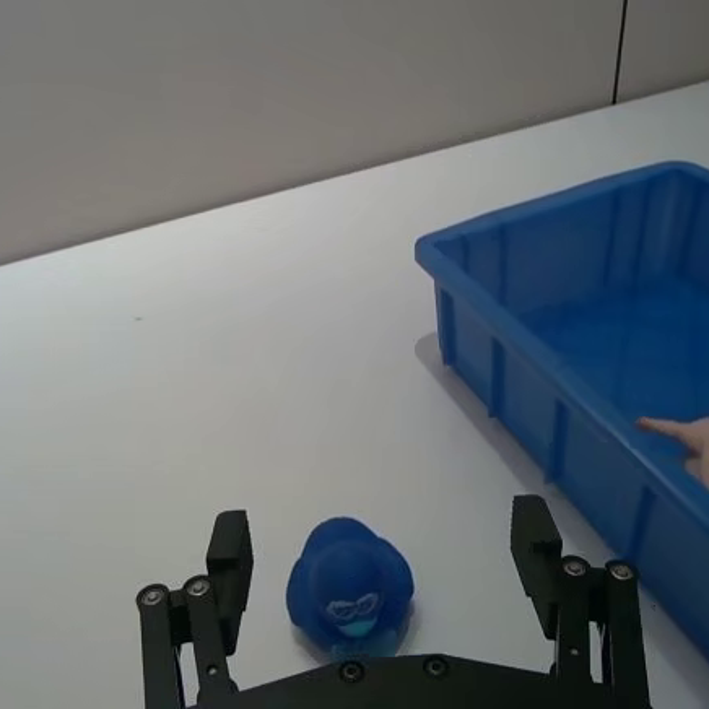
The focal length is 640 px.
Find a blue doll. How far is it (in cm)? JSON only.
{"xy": [348, 595], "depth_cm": 21.1}
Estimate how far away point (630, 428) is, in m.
0.213
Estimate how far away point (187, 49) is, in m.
0.497
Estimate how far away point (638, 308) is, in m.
0.373
